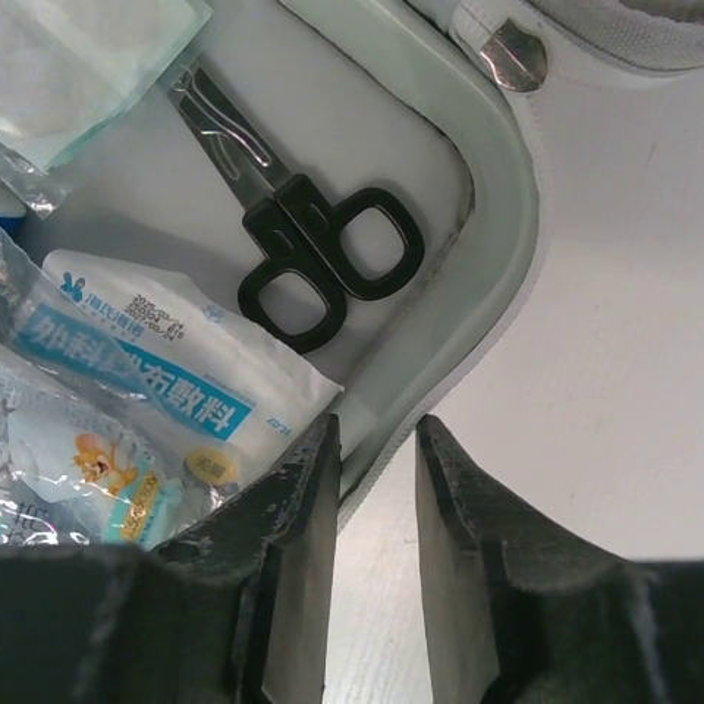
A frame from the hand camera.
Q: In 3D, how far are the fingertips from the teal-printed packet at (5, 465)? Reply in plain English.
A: Around 10.5 cm, I'd say.
